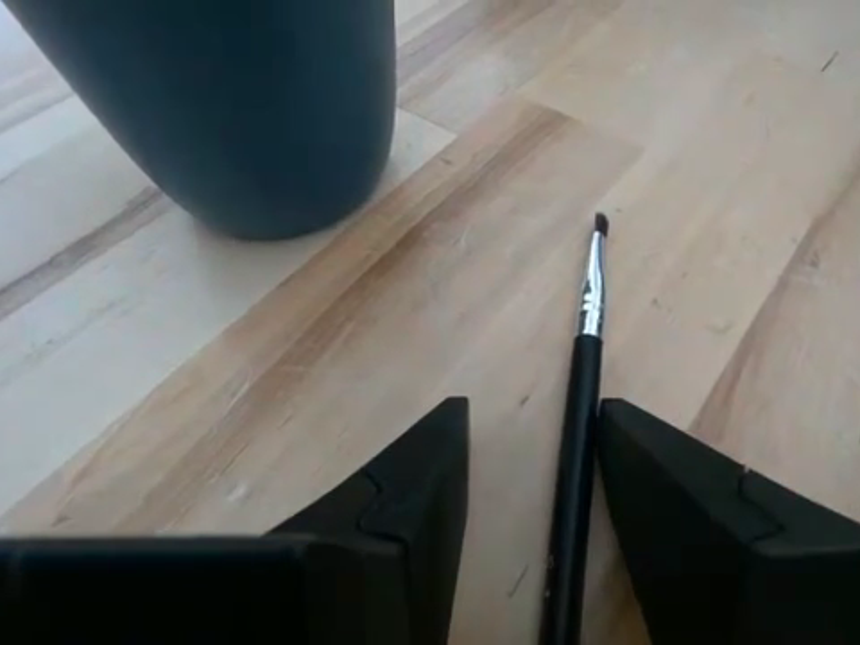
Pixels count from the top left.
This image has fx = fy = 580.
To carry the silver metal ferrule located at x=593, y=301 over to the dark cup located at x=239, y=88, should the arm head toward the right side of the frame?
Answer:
no
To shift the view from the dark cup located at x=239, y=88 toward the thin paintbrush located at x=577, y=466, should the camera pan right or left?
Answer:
right
